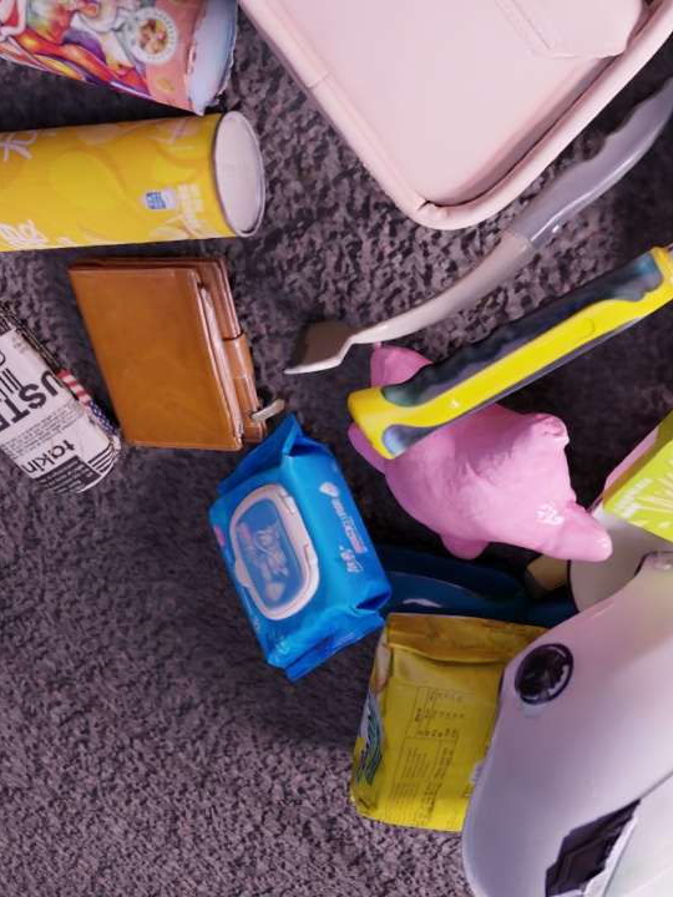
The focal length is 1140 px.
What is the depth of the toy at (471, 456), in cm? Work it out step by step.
Edges: (350, 425), (611, 547)
Physical size ≈ 17.4 cm
Size in pixels = √((611 − 350)² + (547 − 425)²) = 288 px
Depth = focal length × physical size / size in pixels = 1140 × 17.4 / 288 = 68.9 cm
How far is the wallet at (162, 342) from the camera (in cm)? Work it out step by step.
Edges: (147, 257), (213, 450)
Physical size ≈ 13.0 cm
Size in pixels = √((213 − 147)² + (450 − 257)²) = 204 px
Depth = focal length × physical size / size in pixels = 1140 × 13.0 / 204 = 72.6 cm
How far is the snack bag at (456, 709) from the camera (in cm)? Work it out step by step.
Edges: (466, 616), (417, 827)
Physical size ≈ 15.2 cm
Size in pixels = √((466 − 417)² + (827 − 616)²) = 217 px
Depth = focal length × physical size / size in pixels = 1140 × 15.2 / 217 = 79.9 cm
